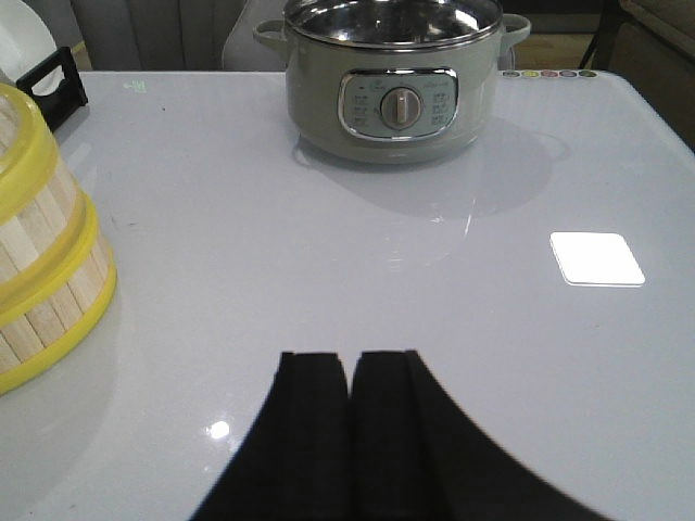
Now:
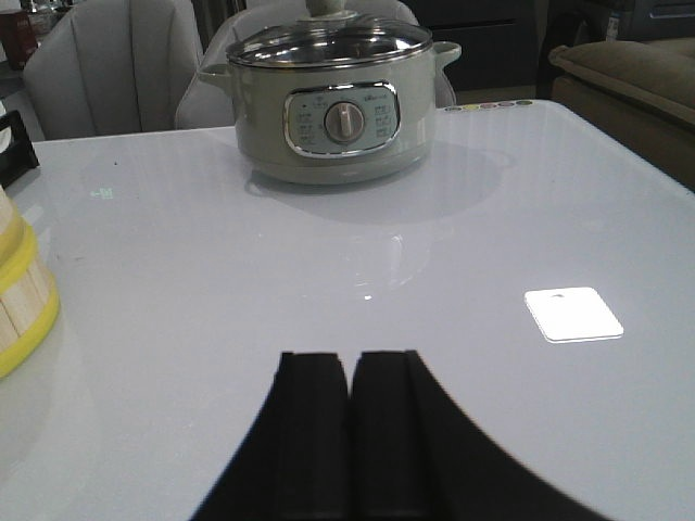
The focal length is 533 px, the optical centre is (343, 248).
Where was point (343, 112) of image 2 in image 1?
[401, 98]
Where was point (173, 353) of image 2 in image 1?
[222, 344]
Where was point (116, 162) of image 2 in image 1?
[164, 106]
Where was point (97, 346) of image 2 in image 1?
[152, 327]
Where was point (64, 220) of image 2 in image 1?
[116, 175]
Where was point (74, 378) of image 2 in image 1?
[132, 359]
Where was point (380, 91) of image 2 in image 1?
[441, 79]
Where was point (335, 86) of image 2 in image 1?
[394, 70]
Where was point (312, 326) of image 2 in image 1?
[352, 330]
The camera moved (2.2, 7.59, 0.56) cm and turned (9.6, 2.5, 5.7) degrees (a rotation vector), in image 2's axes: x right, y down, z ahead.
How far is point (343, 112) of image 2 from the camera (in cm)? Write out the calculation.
Match in image 1: (401, 98)
Lens distortion: small
Corrected for the turn = (401, 98) rotated by (-9.6, -2.5, -5.7) degrees = (366, 187)
Shift in y = 187 - 112 = 75 px
Pixels from centre = 187 - 248 = -61 px
Depth = (focal length * move down - pixels from centre * move ahead) / shift = (533 * 7.59 - (-61) * 0.56) / 75 = (4045.47 - (-34.16)) / 75 = 4079.63 / 75 = 54.4 cm
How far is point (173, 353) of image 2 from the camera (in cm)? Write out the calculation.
Match in image 1: (222, 344)
Lens distortion: small
Corrected for the turn = (222, 344) rotated by (-9.6, -2.5, -5.7) degrees = (206, 455)
Shift in y = 455 - 353 = 102 px
Pixels from centre = 455 - 248 = 207 px
Depth = (focal length * move down - pixels from centre * move ahead) / shift = (533 * 7.59 - 207 * 0.56) / 102 = (4045.47 - 115.92) / 102 = 3929.55 / 102 = 38.5 cm
